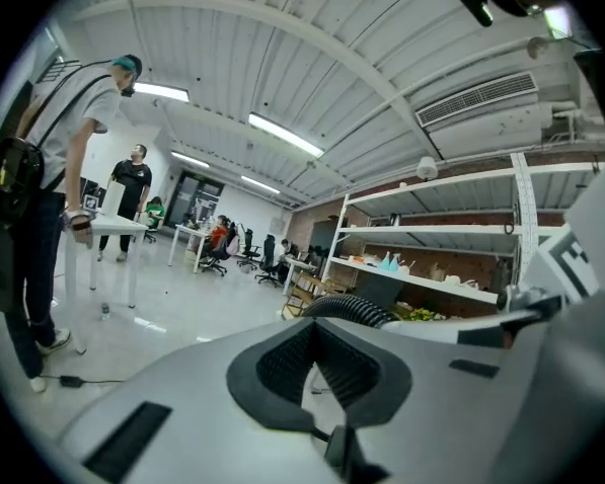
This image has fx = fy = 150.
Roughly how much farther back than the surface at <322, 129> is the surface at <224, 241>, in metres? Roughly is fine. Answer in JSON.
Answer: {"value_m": 0.9}
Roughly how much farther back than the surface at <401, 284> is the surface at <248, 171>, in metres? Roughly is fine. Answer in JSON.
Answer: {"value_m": 3.4}
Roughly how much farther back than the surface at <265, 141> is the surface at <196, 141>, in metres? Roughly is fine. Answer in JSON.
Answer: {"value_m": 0.6}
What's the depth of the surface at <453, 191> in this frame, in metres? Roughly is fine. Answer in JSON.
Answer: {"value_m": 1.0}
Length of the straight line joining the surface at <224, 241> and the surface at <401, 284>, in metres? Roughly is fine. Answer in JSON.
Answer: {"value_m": 3.1}
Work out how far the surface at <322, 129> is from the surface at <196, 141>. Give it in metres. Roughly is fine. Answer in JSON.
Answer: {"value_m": 3.6}
